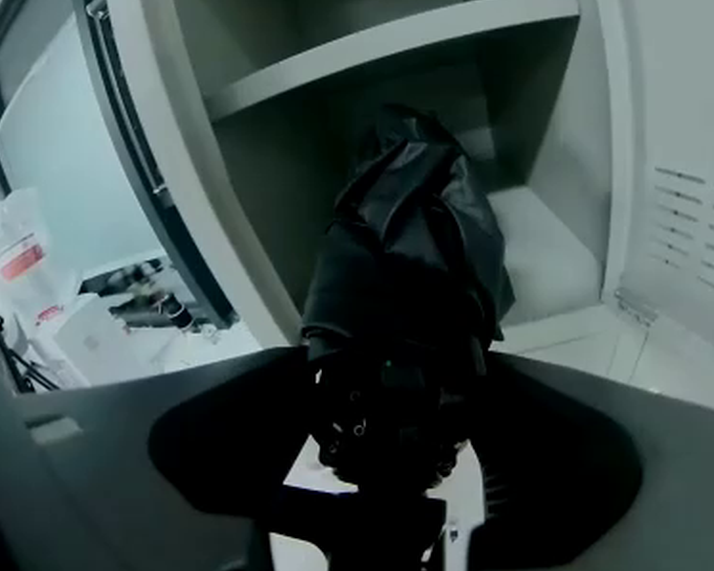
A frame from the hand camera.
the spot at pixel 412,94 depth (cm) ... 42.7
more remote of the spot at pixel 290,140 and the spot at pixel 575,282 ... spot at pixel 290,140
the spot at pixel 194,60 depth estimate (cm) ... 17.2
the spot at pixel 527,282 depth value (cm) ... 21.2
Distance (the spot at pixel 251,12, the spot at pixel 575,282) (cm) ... 44.2
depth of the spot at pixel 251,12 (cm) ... 24.1
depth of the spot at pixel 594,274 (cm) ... 18.3
